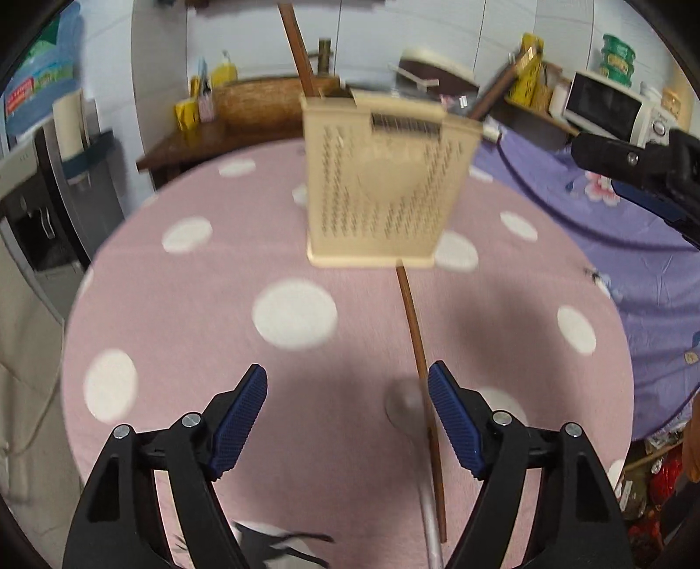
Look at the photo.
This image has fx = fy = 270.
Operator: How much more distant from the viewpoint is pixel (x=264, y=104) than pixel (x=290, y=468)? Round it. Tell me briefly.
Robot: About 38 centimetres further away.
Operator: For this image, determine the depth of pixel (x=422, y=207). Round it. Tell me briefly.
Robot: 22 centimetres, roughly.
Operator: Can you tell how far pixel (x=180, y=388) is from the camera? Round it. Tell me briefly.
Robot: Somewhere near 17 centimetres.
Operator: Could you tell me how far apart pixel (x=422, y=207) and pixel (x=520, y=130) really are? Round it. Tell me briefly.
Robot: 123 centimetres
